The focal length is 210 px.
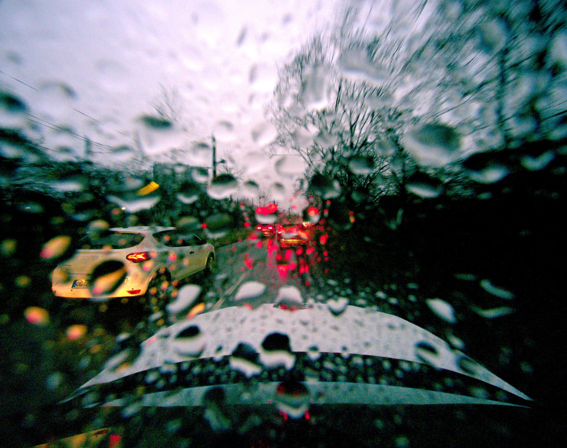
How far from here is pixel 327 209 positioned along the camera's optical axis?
26830 millimetres

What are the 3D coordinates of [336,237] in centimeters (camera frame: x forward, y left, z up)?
(1495, -344, -100)

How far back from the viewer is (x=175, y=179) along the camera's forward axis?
11124 mm

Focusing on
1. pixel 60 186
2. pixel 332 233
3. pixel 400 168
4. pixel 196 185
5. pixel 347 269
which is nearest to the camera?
pixel 347 269

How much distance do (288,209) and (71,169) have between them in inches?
1479

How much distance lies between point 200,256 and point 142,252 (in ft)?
7.12

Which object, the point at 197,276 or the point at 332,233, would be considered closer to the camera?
the point at 197,276

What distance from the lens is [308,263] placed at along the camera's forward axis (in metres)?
11.1

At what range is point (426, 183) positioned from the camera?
15.3m

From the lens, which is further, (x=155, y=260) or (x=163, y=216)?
(x=163, y=216)

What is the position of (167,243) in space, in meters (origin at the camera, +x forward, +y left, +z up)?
(4.29, 2.42, -0.42)

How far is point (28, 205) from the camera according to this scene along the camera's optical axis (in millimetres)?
26423

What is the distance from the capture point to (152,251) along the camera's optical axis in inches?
158

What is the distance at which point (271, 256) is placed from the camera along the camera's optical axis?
36.6 feet

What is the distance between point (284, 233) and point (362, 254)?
4.51m

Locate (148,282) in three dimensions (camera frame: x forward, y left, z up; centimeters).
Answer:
(387, 252, -108)

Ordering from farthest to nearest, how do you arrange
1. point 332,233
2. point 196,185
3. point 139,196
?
1. point 196,185
2. point 139,196
3. point 332,233

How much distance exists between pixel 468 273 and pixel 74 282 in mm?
6570

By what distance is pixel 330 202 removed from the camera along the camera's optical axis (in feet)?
88.4

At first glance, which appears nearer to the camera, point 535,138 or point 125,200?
point 535,138

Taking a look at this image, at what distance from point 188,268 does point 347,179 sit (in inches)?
503

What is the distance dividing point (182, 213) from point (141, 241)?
5888 centimetres

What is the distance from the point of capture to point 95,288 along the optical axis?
3051 mm
